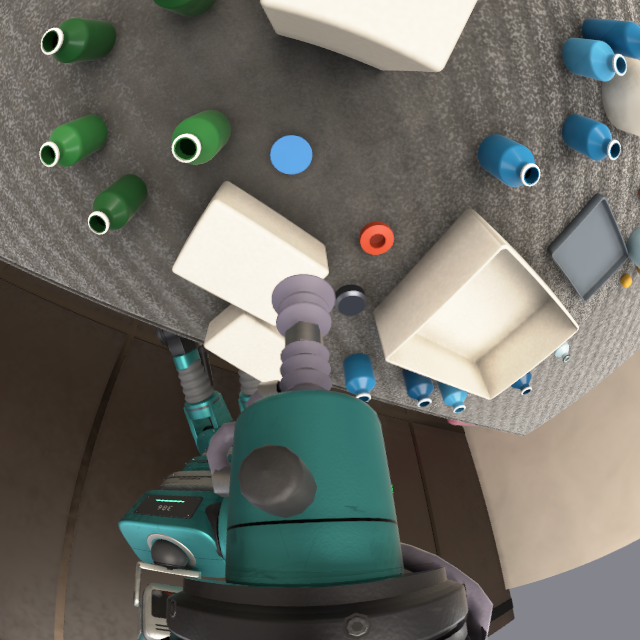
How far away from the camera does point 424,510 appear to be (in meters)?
1.50

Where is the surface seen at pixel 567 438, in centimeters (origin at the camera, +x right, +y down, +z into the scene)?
(154.8, 74.1, 148.8)

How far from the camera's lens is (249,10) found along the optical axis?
187 mm

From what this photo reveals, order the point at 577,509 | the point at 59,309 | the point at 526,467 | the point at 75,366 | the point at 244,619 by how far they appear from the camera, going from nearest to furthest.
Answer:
the point at 244,619
the point at 75,366
the point at 59,309
the point at 577,509
the point at 526,467

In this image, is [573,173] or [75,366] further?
[75,366]

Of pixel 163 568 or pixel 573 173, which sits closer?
pixel 573 173

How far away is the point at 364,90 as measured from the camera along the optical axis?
9.87 inches

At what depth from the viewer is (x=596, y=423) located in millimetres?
1348

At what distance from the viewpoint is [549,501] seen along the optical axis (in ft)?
4.61

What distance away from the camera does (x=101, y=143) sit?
0.24 meters

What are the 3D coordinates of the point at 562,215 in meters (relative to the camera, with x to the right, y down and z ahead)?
(0.344, -0.148, 0.346)

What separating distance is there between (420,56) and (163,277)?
37.7 centimetres

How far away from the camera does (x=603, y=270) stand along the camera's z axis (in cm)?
41.2

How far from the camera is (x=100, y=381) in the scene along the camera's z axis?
1.05 m

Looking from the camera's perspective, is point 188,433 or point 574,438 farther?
point 574,438

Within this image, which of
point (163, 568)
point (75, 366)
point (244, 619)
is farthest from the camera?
point (75, 366)

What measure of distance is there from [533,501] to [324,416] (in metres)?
2.29

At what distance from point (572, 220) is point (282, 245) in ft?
1.35

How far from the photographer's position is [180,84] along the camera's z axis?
229 mm

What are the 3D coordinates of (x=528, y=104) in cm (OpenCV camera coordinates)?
(23.4, -24.1, 24.7)

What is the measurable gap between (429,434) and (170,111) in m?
2.18

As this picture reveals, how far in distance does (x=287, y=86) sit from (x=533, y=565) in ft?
8.01

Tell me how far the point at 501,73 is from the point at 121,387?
1416mm
